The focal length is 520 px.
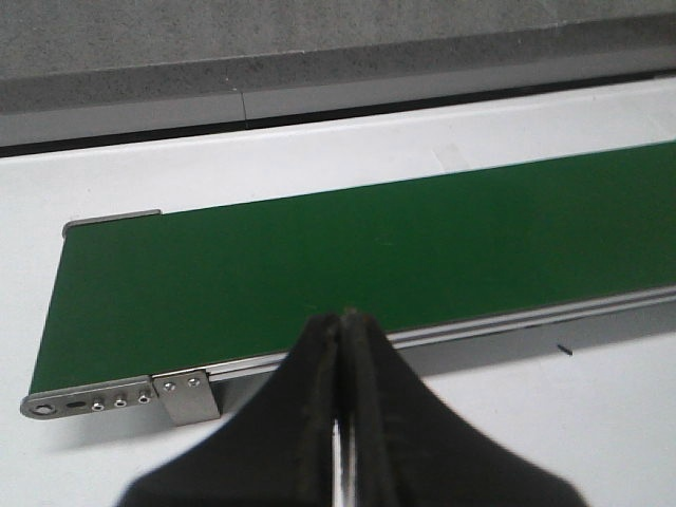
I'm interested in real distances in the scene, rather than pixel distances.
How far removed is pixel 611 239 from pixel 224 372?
0.310 meters

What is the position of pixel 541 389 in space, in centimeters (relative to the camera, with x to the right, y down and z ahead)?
(15.6, 12.2, 40.1)

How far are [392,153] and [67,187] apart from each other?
0.359m

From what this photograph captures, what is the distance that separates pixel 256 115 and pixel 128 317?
1.087 ft

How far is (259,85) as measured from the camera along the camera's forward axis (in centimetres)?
59.2

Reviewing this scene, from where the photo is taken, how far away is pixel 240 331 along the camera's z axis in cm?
35.8

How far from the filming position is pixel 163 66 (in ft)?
1.807

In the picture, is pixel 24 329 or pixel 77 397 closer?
pixel 77 397

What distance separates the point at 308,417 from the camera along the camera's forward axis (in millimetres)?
76

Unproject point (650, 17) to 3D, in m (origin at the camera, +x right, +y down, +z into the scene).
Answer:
(0.366, -0.250, 0.613)

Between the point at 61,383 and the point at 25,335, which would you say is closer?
the point at 61,383

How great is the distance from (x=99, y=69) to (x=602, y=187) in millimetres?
502

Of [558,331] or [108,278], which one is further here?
[558,331]

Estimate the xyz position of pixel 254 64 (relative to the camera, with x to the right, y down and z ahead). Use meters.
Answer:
(-0.093, -0.181, 0.570)

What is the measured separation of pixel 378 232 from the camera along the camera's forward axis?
41.9 centimetres

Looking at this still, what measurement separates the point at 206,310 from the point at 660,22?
0.619 metres

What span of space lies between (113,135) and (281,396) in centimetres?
60.4

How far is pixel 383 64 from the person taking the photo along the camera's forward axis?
60.2 centimetres

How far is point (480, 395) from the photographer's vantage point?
1.306ft

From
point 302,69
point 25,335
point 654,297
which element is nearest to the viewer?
point 654,297

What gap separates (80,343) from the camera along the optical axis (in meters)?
0.351

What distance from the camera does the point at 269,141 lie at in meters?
0.615

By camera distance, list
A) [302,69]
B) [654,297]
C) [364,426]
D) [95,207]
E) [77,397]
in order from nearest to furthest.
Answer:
[364,426], [77,397], [654,297], [95,207], [302,69]
